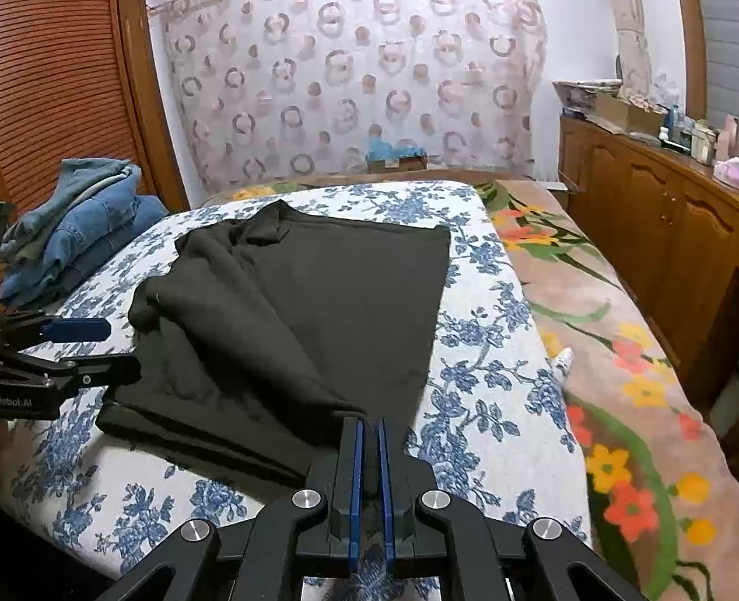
What is the depth value of the spot at pixel (474, 360)? Report lengths in cm.
Answer:
23.1 cm
Which one is deeper in the image, the spot at pixel (318, 45) or the flowered blanket at (623, 384)?
Answer:
the spot at pixel (318, 45)
Find the depth of the spot at pixel (187, 115). Report lengths in cm.
Answer:
198.3 cm
Need the farther of the spot at pixel (391, 27) and the spot at pixel (277, 290) from the camera.
Answer:
the spot at pixel (391, 27)
What depth does the camera see the spot at pixel (123, 318) at? Report lengths in cm.
Answer:
31.7 cm
